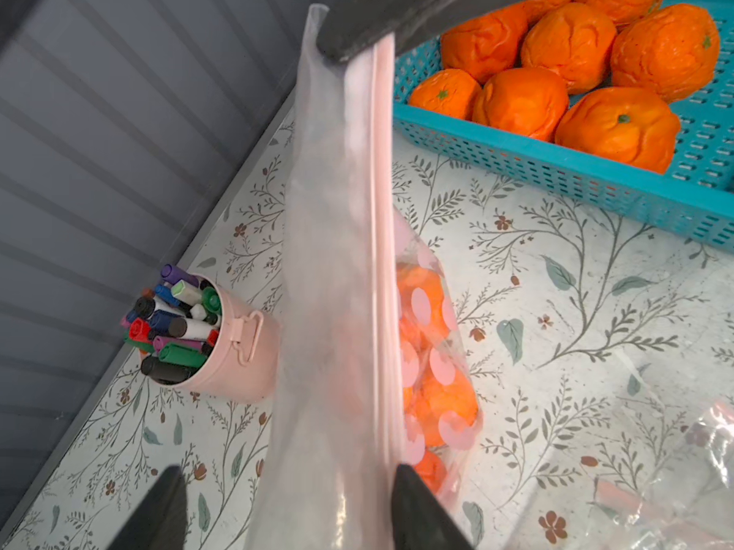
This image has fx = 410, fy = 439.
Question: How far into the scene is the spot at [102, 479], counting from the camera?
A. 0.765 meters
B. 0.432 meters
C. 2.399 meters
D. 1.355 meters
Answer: B. 0.432 meters

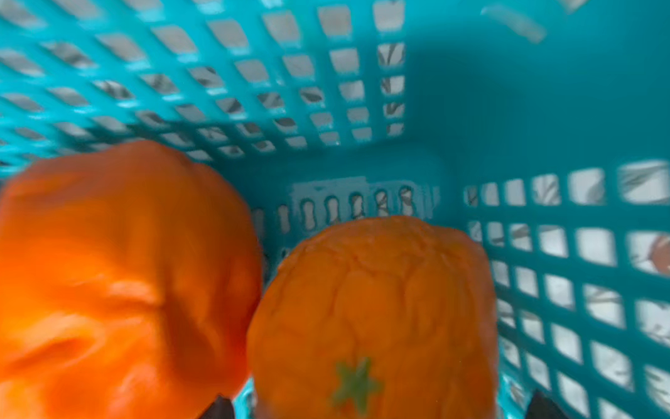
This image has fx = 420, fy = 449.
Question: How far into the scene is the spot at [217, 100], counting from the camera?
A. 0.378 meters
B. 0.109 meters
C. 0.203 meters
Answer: B. 0.109 meters

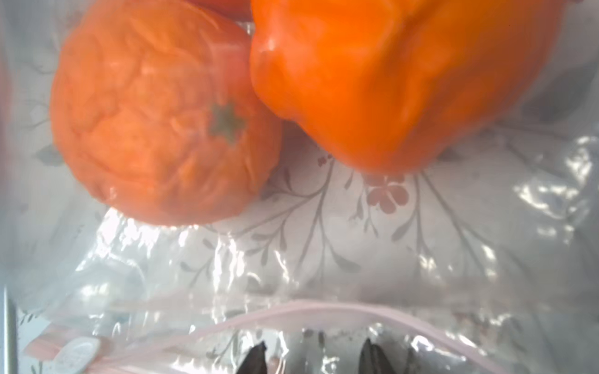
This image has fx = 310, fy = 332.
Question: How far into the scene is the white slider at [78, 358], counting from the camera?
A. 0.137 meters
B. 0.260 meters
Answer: A. 0.137 meters

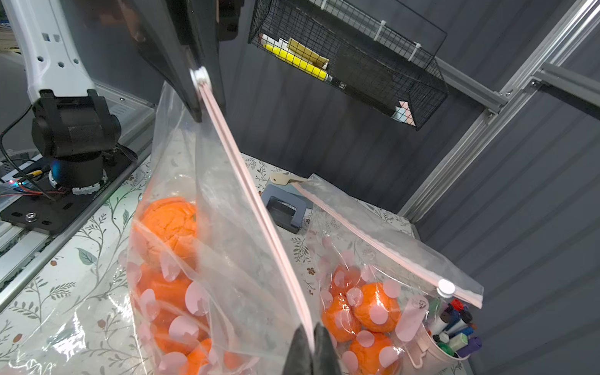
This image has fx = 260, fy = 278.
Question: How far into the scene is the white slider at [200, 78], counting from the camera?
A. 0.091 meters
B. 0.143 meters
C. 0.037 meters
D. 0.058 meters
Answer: B. 0.143 meters

